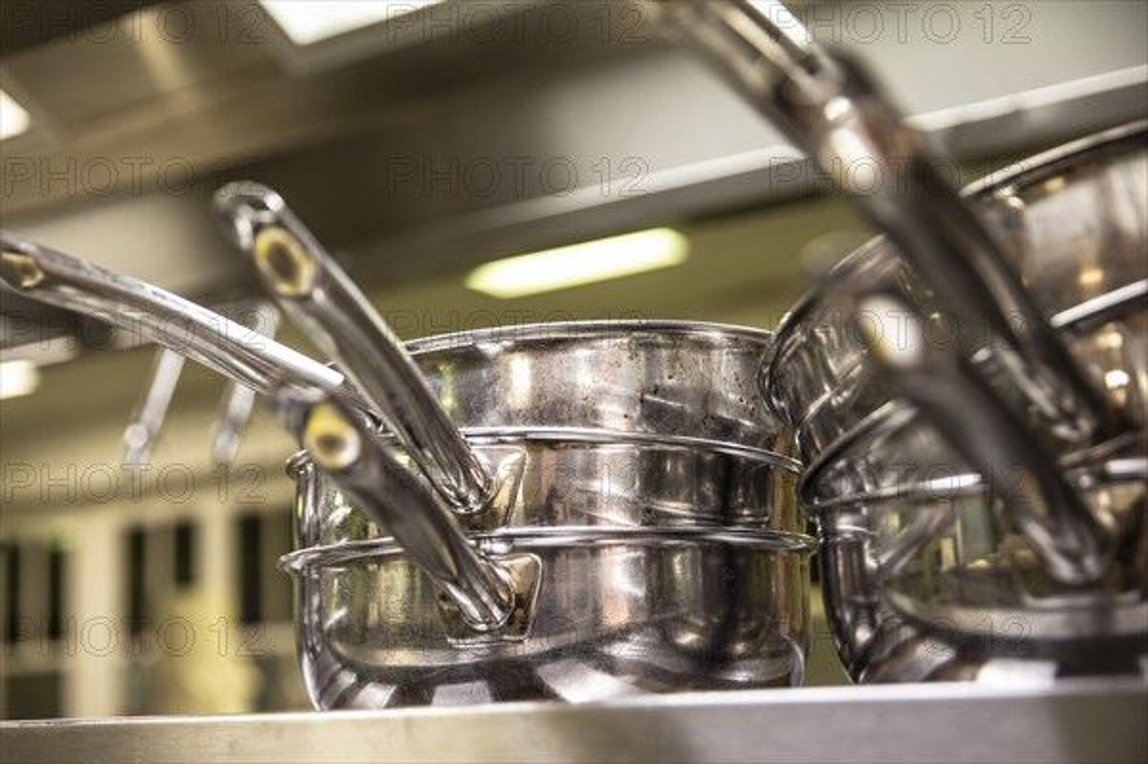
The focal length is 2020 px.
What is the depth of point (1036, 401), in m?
0.64
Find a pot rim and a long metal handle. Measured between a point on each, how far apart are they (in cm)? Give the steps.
Pot rim: at (557, 542), depth ≈ 78.1 cm
Long metal handle: at (353, 336), depth ≈ 67.1 cm
Gap in the image plane ≈ 10.2 cm
Depth gap = 78.1 - 67.1 = 11.0 cm
Distance = √(gap in the image plane² + depth gap²) = √(10.2² + 11.0²) = 15.0 cm
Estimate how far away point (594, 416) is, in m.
0.81
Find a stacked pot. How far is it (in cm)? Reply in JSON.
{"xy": [532, 500], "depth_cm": 78.8}
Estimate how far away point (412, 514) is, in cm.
69.6
